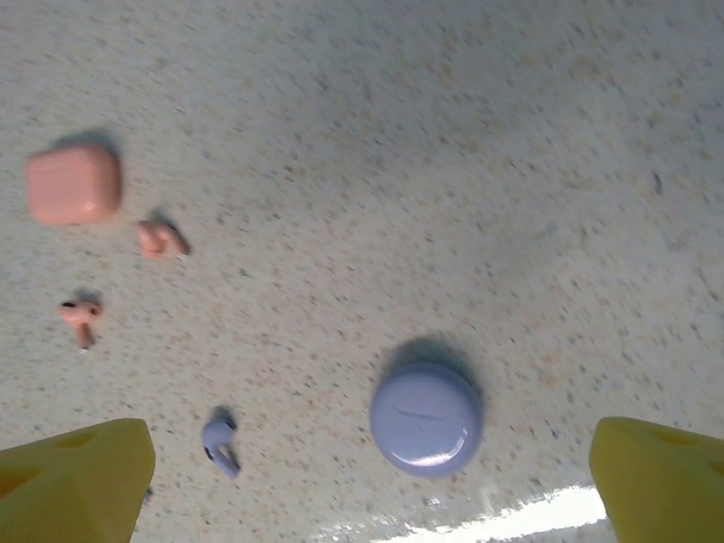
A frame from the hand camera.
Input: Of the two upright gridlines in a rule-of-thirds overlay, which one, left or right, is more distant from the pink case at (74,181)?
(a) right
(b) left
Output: (a) right
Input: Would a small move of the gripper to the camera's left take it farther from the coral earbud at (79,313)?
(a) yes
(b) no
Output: (b) no
